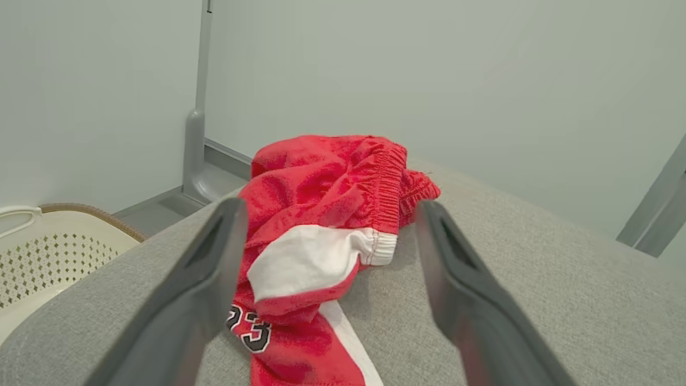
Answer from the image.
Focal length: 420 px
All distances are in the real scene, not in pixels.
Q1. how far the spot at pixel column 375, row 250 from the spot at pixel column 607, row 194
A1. ~0.683 m

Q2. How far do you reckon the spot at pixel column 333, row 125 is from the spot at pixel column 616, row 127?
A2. 0.528 m

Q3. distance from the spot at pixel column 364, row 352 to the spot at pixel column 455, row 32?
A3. It's about 0.676 m.

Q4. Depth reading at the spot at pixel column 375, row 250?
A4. Roughly 0.249 m from the viewpoint.

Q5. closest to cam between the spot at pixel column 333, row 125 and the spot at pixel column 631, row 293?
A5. That would be the spot at pixel column 631, row 293.

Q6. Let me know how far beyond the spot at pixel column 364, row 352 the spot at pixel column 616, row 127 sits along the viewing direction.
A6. The spot at pixel column 616, row 127 is farther by 0.477 m.

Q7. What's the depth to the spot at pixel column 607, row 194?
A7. Depth: 0.764 m.

